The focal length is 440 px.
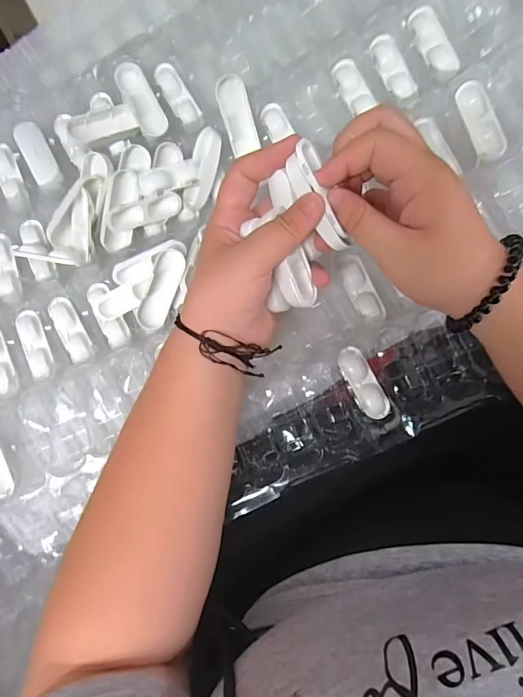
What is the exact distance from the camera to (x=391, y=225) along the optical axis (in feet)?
0.827

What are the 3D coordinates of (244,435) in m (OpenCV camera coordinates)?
(-0.015, 0.074, 0.373)

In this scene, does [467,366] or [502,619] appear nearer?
[502,619]

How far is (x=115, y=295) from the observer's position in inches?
14.18

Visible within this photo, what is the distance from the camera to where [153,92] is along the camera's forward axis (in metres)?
0.376

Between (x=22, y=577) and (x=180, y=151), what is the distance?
0.379 m

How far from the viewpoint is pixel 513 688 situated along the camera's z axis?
0.169m

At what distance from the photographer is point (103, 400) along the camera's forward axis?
367 mm

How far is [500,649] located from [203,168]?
1.161 feet

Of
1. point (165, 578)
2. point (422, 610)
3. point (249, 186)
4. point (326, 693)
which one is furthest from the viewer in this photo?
point (249, 186)

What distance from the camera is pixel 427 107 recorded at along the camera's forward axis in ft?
1.140

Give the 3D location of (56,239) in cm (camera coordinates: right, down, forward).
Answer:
(-16.8, -8.9, 35.7)

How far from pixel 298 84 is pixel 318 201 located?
180mm

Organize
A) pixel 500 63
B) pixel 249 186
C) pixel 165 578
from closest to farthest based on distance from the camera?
pixel 165 578, pixel 249 186, pixel 500 63

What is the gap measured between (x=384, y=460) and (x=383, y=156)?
23.7 cm

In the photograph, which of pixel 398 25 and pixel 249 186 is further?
pixel 398 25

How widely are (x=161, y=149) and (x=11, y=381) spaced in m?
0.228

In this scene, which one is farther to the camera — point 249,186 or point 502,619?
point 249,186

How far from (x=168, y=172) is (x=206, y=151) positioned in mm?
35

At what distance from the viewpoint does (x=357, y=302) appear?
35.3 cm

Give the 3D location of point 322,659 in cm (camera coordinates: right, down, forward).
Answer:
(2.9, 14.7, 20.6)

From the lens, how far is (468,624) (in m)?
0.192

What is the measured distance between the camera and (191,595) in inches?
10.86
